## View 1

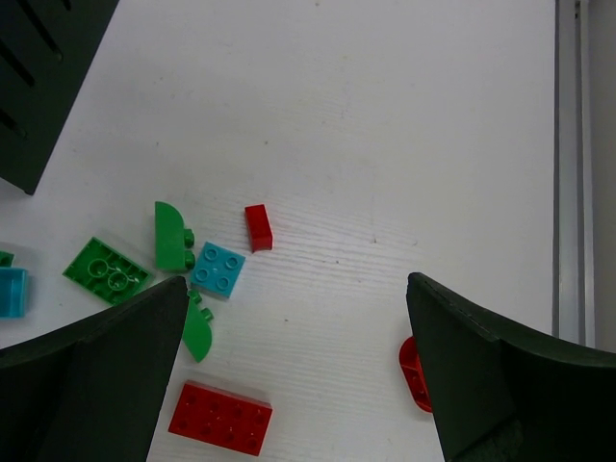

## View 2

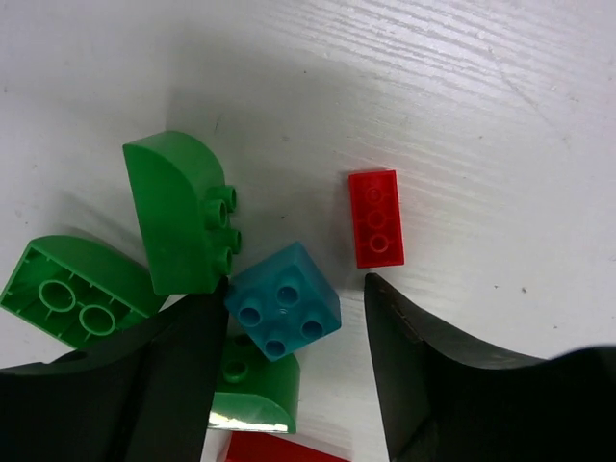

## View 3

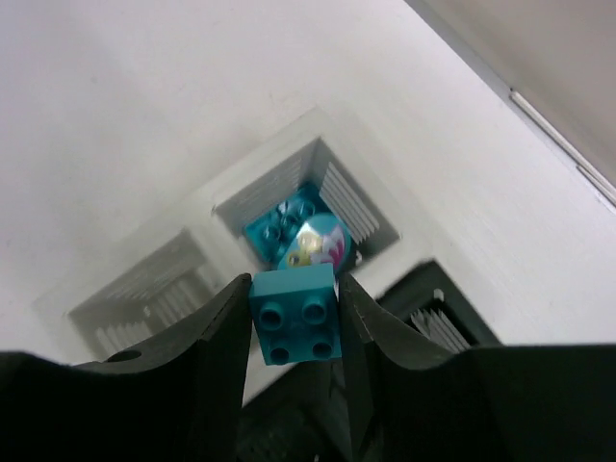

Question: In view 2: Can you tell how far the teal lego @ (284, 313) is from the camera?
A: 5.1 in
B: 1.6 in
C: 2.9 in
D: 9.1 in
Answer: A: 5.1 in

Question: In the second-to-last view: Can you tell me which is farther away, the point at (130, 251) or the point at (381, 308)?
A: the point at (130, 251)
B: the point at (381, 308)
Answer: A: the point at (130, 251)

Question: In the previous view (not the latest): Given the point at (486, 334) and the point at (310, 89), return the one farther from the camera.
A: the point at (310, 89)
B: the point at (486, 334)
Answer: B: the point at (486, 334)

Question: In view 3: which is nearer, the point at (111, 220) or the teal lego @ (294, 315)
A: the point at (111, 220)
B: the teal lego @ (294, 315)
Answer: B: the teal lego @ (294, 315)

